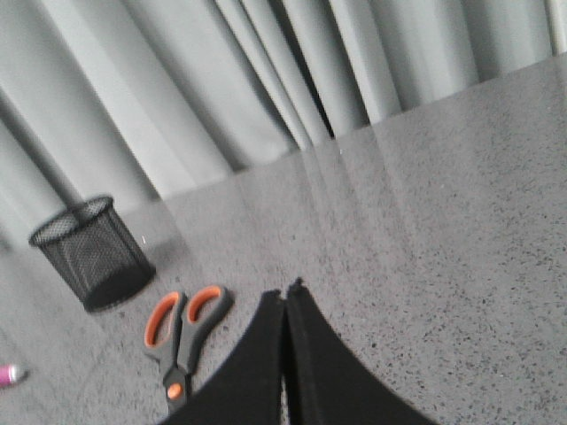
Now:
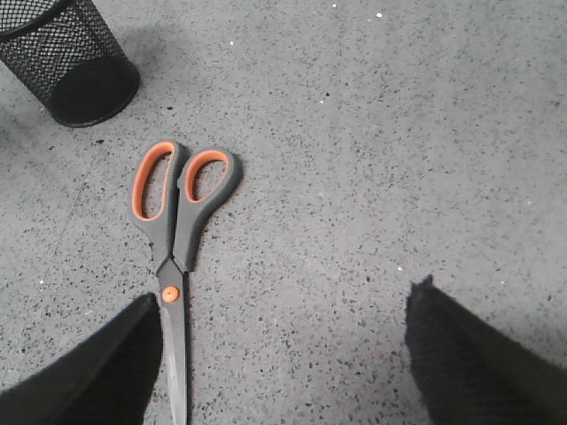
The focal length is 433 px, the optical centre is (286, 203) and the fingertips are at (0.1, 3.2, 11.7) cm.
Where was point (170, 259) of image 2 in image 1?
[175, 367]
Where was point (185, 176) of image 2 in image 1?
[187, 309]
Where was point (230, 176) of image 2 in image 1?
[222, 299]
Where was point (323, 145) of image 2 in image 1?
[294, 265]
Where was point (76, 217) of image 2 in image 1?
[98, 368]
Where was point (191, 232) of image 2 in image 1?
[192, 342]
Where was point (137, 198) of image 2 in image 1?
[149, 335]
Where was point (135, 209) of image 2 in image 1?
[146, 342]
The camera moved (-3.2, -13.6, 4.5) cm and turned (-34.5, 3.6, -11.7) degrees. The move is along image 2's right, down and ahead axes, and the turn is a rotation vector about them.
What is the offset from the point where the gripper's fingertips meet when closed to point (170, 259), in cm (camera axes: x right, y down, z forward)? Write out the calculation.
In image 1: (175, 367)
Lens distortion: small
With the camera's turn undone = (175, 367) rotated by (34.5, -3.6, 11.7) degrees = (144, 70)
Shift in y = 70 − 259 = -189 px
Pixels from centre = 70 − 203 = -133 px
Depth = (focal length × move down − pixels from centre × move ahead) / shift = (433 × (-13.6) − (-133) × 4.5) / (-189) = (-5888.8 − (-598.5)) / (-189) = -5290.3 / (-189) = 28.0 cm
Right of the camera = (x − centre x) × depth / focal length = (170 − 286) × 28.0 / 433 = -7.5 cm
Down from the camera = (y − centre y) × depth / focal length = (259 − 203) × 28.0 / 433 = 3.6 cm
From the fingertips = (right, down, depth) − fingertips = (-7.5, 3.6, 28.0) − (0.1, 3.2, 11.7) = (-7.6, 0.4, 16.3) cm
Between the fingers? no
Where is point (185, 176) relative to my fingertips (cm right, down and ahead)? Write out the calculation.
In image 1: (187, 309)
Lens distortion: small
With the camera's turn undone = (187, 309) rotated by (34.5, -3.6, 11.7) degrees = (159, 12)
Shift in y = 12 − 176 = -164 px
Pixels from centre = 12 − 203 = -191 px
Depth = (focal length × move down − pixels from centre × move ahead) / shift = (433 × (-13.6) − (-191) × 4.5) / (-164) = (-5888.8 − (-859.5)) / (-164) = -5029.3 / (-164) = 30.7 cm
Right of the camera = (x − centre x) × depth / focal length = (185 − 286) × 30.7 / 433 = -7.2 cm
Down from the camera = (y − centre y) × depth / focal length = (176 − 203) × 30.7 / 433 = -1.9 cm
From the fingertips = (right, down, depth) − fingertips = (-7.2, -1.9, 30.7) − (0.1, 3.2, 11.7) = (-7.3, -5.1, 19.0) cm
Between the fingers? no
